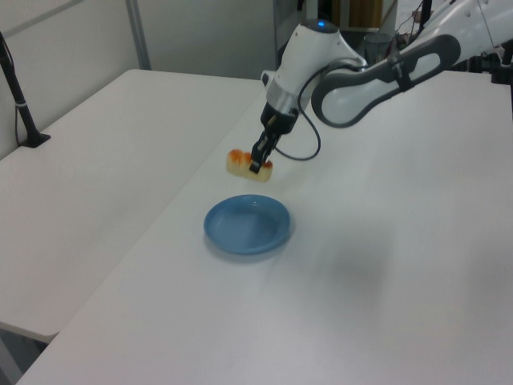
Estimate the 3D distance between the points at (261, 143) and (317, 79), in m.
0.177
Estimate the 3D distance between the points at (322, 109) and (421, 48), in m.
0.190
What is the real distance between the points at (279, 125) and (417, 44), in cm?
31.7
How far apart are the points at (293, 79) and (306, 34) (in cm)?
8.8
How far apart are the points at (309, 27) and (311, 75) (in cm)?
8.8
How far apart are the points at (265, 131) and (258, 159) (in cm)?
6.9
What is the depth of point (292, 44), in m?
0.918
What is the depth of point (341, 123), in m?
0.886
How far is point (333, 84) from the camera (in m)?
0.853
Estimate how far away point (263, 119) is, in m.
1.029
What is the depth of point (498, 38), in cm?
81.0
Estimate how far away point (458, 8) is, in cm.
80.4
